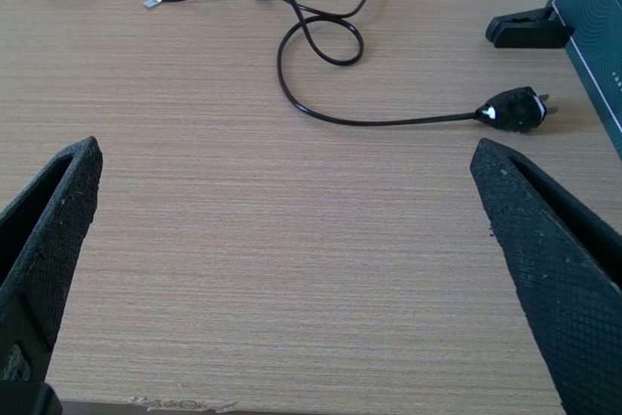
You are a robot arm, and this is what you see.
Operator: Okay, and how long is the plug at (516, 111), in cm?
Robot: close to 4.7 centimeters
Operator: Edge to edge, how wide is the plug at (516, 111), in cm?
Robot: 3.1 centimeters or so.
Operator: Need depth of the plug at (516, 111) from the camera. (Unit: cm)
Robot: About 34.0 centimeters.
